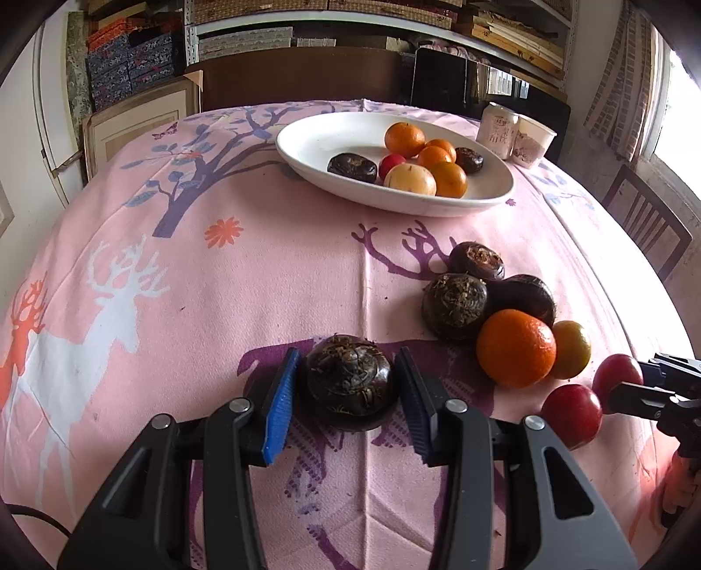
> How big is the depth gap between the spot at (x=274, y=277) and the spot at (x=433, y=324)?
about 0.024 m
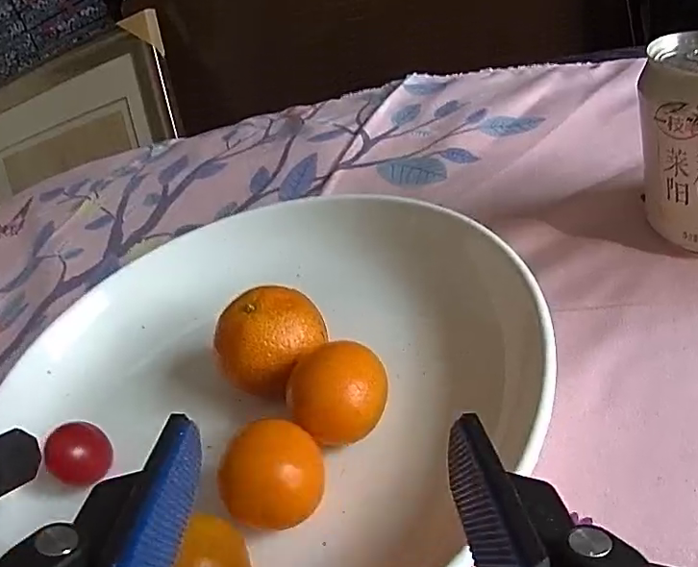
> How big is the depth gap between the spot at (x=129, y=242) and the spot at (x=130, y=413)?
about 0.149 m
